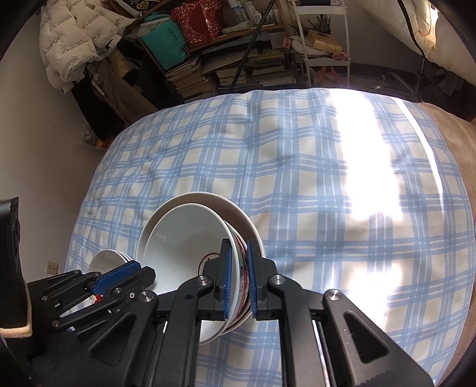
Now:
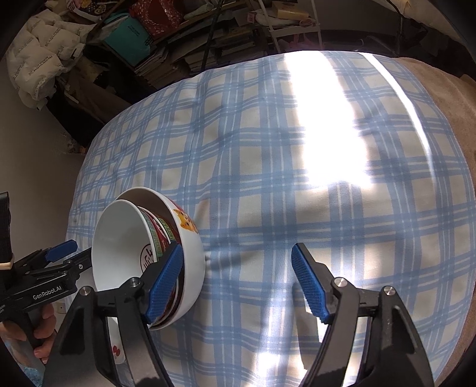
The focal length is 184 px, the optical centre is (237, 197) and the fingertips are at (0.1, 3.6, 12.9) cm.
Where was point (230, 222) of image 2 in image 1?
[288, 235]
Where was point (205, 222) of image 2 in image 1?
[263, 233]
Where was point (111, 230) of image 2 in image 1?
[171, 232]
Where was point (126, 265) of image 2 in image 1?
[182, 271]
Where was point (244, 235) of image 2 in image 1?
[301, 247]
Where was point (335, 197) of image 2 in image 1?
[373, 221]
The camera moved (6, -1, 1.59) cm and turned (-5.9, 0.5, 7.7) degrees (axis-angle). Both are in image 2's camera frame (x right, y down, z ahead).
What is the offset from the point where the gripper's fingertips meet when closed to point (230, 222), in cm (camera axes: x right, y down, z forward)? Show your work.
Match in image 1: (288, 235)
Lens distortion: small
Corrected for the turn = (288, 235) rotated by (5.9, -0.5, -7.7) degrees = (289, 209)
Parallax in x = 289 - 230 = 59 px
Pixels from centre = 289 - 237 = 52 px
Depth = (focal length * move right - pixels from centre * move ahead) / parallax = (184 * 6 - 52 * 1.59) / 59 = (1104 - 82.68) / 59 = 1021.32 / 59 = 17.3 cm
Right of the camera = (x - centre x) * depth / focal length = (230 - 237) * 17.3 / 184 = -0.7 cm
Down from the camera = (y - centre y) * depth / focal length = (222 - 197) * 17.3 / 184 = 2.4 cm
Offset = (right, down, depth) - fingertips = (-0.7, 2.4, 17.3) - (0.1, 3.6, 12.9) = (-0.8, -1.2, 4.4) cm
If I closed now, would that point be between the fingertips? no
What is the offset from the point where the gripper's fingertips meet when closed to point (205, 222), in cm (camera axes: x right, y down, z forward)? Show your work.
Match in image 1: (263, 233)
Lens distortion: small
Corrected for the turn = (263, 233) rotated by (5.9, -0.5, -7.7) degrees = (264, 210)
Parallax in x = 264 - 205 = 59 px
Pixels from centre = 264 - 237 = 27 px
Depth = (focal length * move right - pixels from centre * move ahead) / parallax = (184 * 6 - 27 * 1.59) / 59 = (1104 - 42.93) / 59 = 1061.07 / 59 = 18.0 cm
Right of the camera = (x - centre x) * depth / focal length = (205 - 237) * 18.0 / 184 = -3.1 cm
Down from the camera = (y - centre y) * depth / focal length = (222 - 197) * 18.0 / 184 = 2.4 cm
Offset = (right, down, depth) - fingertips = (-3.1, 2.4, 18.0) - (0.1, 3.6, 12.9) = (-3.2, -1.2, 5.1) cm
If I closed now, would that point be between the fingertips? no
